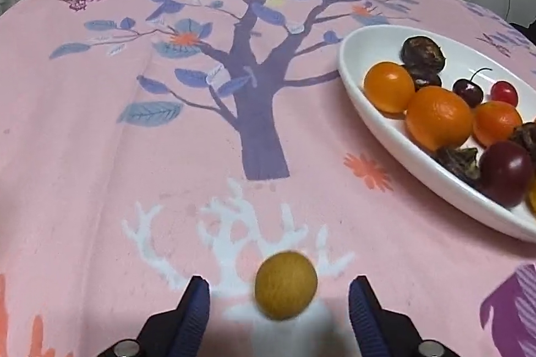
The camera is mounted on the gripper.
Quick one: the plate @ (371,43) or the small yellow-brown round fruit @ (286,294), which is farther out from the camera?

The plate

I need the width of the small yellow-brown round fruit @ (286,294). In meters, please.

0.026 meters

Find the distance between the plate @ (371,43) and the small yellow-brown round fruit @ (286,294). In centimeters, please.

23.5 centimeters

